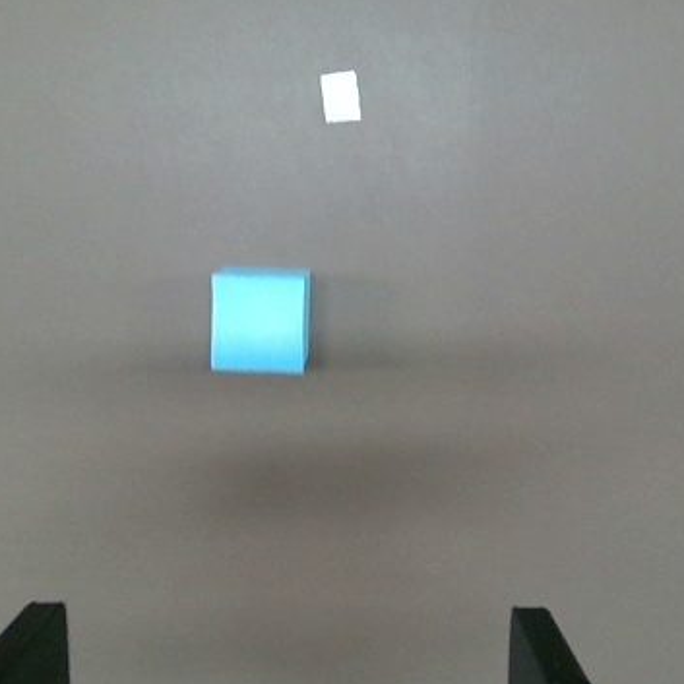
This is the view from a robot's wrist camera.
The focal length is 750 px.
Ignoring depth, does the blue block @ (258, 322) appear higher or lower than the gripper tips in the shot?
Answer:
higher
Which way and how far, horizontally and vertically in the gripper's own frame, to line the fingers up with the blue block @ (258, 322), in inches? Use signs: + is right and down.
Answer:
(-1.6, -1.8)
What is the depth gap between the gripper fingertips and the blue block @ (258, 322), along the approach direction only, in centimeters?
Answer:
31.1
